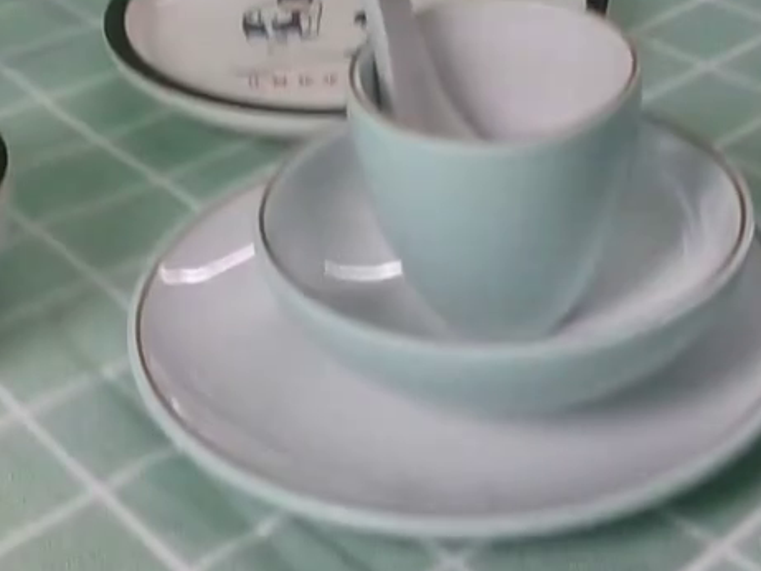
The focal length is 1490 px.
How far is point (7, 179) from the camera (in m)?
0.406
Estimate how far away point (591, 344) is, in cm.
33.2
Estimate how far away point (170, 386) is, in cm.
37.4
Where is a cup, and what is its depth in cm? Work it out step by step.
Location: (494, 200)
Edges: (362, 168), (629, 168)
Apparent span = 629 - 362 = 267 px
Actual span ≈ 6.5 cm
Distance from the camera = focal length * actual span / apparent span = 1490 * 6.5 / 267 = 36.3 cm
